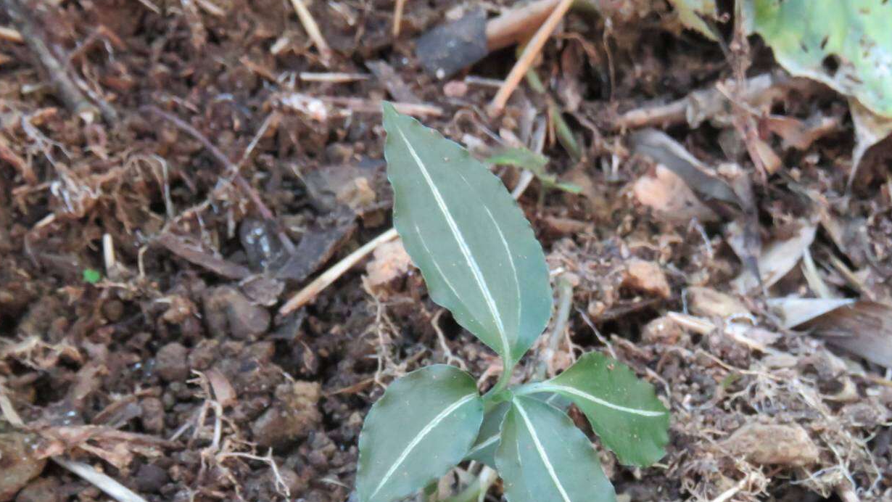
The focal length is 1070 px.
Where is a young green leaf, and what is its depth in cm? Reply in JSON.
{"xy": [467, 238], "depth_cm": 15.8}
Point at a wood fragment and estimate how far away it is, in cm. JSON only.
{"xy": [120, 494], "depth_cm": 17.6}
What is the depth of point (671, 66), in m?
0.239
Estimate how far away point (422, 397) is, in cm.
15.2
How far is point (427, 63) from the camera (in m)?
0.232
